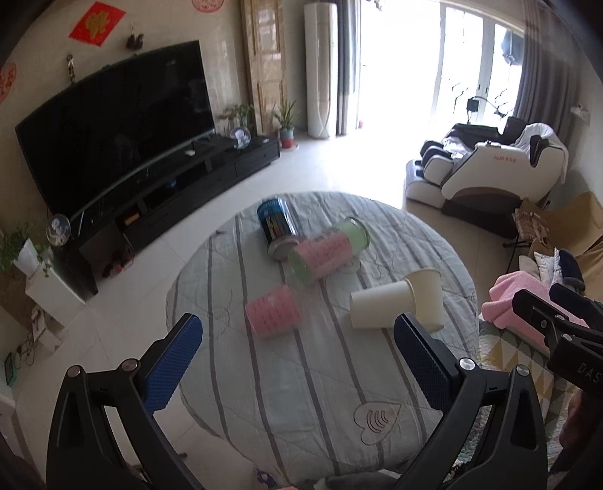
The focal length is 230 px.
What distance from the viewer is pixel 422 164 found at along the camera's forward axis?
162.0cm

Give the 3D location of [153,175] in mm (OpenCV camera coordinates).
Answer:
(-1000, -512, 1353)

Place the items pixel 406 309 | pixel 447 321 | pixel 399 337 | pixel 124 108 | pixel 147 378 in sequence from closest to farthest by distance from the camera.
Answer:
pixel 147 378, pixel 399 337, pixel 406 309, pixel 447 321, pixel 124 108

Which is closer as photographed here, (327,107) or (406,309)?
(406,309)

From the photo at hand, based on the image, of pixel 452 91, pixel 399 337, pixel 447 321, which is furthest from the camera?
pixel 452 91

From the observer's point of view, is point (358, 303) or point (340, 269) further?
point (340, 269)

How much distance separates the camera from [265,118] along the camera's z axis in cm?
210.5

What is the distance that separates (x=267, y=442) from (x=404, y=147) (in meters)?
3.00

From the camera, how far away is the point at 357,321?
0.29m

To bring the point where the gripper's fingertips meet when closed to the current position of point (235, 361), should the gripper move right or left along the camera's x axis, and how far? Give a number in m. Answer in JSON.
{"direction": "left", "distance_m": 0.085}

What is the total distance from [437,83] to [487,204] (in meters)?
1.50

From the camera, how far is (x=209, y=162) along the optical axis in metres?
1.58

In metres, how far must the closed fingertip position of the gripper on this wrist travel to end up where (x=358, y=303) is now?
0.19

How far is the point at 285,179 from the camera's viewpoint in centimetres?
190.7

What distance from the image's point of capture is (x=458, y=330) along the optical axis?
0.30 metres

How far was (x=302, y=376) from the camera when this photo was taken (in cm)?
27.6

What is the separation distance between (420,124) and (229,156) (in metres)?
2.32

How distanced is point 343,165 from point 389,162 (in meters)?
0.53

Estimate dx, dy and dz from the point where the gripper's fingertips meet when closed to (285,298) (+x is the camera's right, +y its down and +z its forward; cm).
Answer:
(-1.3, 3.1, 16.6)

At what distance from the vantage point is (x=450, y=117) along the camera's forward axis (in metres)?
1.84

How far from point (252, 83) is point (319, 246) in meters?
2.10

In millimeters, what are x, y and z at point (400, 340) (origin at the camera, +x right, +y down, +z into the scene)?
(49, 43, 96)

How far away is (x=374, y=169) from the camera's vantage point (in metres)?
2.03

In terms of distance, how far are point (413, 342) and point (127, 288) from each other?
160.4 centimetres

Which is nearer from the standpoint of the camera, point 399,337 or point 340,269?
point 399,337

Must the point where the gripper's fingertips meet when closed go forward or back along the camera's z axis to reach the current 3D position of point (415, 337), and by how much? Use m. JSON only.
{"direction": "back", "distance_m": 0.049}

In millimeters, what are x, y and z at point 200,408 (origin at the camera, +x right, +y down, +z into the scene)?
(-131, 219, 242)
